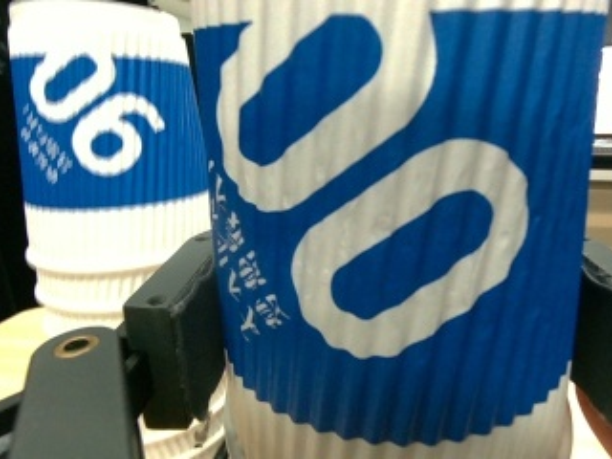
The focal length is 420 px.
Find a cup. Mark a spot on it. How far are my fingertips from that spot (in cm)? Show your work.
Where the fingertips would meet: at (385, 253), depth ~ 11.2 cm
Cup: at (398, 220), depth ~ 5.1 cm
Forward = object depth - fingertip depth = 5.1 - 11.2 = -6.1 cm
Right of the fingertips ~ -0.3 cm
Down from the fingertips ~ -0.8 cm
Straight-line distance = sqrt(forward**2 + right**2 + down**2) = sqrt((-6.1)**2 + (-0.3)**2 + (-0.8)**2) = 6.2 cm
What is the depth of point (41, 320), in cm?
55.8
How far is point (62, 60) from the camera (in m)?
0.137
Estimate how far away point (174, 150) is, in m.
0.158
